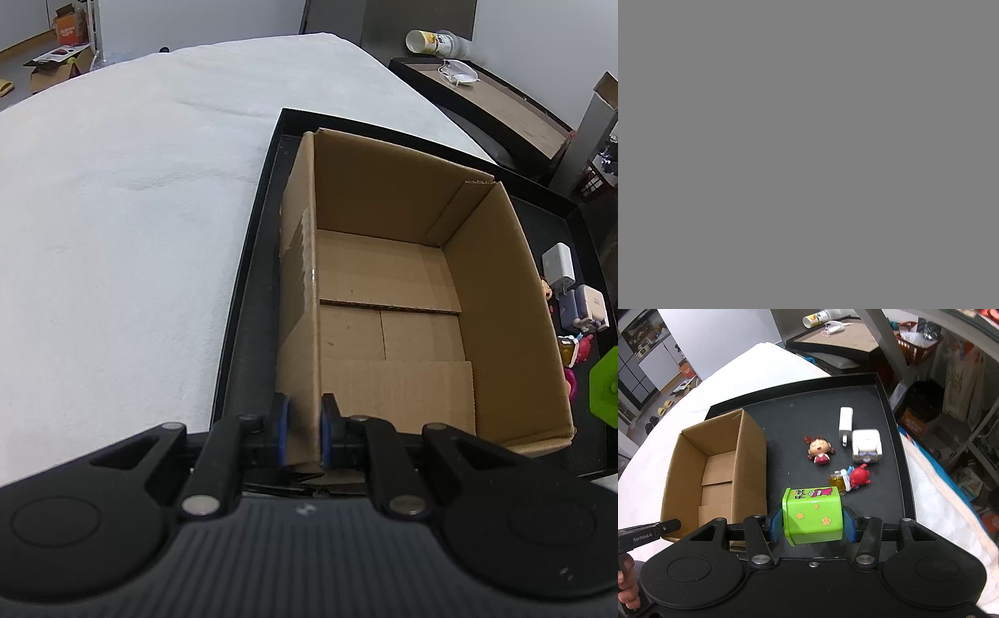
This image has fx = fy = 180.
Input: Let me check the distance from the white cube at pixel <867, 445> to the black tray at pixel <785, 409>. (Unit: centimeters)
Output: 19.5
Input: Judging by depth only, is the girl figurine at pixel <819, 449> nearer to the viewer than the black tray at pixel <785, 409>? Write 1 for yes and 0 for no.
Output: 1
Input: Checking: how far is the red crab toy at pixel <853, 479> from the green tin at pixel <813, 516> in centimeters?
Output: 12.7
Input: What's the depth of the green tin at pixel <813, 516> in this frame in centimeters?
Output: 12.6
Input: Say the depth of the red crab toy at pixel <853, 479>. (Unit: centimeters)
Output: 24.0
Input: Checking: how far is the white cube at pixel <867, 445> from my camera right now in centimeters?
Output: 23.4
